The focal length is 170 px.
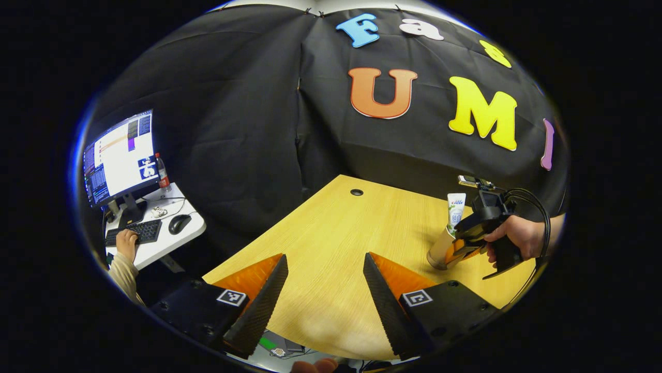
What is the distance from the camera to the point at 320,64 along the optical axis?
0.565 metres

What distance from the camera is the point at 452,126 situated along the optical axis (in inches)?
18.66

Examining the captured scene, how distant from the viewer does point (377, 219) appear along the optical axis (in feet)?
1.536

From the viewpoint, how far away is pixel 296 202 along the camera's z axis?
35.78 inches

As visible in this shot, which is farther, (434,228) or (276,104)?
(276,104)

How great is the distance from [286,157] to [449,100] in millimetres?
798

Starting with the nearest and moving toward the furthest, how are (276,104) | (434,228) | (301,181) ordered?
(434,228), (276,104), (301,181)

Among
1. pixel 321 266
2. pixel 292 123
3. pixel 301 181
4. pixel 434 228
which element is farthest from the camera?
pixel 301 181

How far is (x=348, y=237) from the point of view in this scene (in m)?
0.400

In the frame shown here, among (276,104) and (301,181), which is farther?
(301,181)

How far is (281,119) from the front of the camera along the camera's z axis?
2.151ft

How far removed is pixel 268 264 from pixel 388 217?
42.7cm

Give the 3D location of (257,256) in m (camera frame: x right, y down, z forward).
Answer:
(-0.165, 0.174, 0.318)

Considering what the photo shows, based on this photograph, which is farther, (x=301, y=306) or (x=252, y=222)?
(x=252, y=222)

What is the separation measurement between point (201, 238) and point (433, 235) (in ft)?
3.062

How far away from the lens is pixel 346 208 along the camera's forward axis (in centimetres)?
51.6

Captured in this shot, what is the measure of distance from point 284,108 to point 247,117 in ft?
0.607

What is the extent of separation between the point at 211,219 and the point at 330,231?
561mm

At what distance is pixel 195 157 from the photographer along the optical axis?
454 mm

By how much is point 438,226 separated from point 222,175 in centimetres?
82.0

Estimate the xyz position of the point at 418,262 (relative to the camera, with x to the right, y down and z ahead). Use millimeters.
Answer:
(210, 201, 314)

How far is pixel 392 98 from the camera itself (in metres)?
0.556

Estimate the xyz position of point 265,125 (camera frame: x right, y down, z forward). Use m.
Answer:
(-0.277, -0.305, 0.614)
